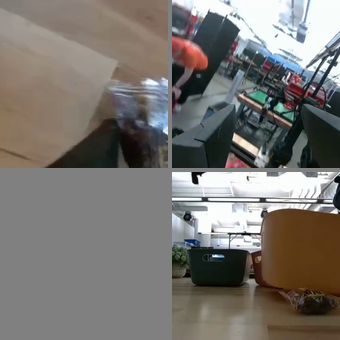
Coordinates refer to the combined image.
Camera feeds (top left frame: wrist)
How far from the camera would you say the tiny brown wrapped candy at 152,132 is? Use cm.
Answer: Roughly 9.3 centimeters.
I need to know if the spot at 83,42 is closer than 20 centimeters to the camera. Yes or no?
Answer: yes
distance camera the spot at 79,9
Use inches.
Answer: Around 3.4 inches.
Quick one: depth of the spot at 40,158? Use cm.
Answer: The spot at 40,158 sits about 10.5 centimeters away.
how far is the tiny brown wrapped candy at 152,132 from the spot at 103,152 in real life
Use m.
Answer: roughly 0.027 meters
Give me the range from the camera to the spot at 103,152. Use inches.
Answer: I'd say 2.9 inches.
